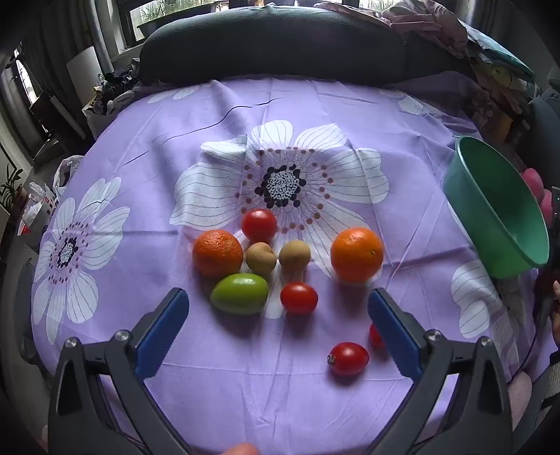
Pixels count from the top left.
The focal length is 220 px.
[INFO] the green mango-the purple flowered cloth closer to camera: The green mango
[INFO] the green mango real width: 4.4 centimetres
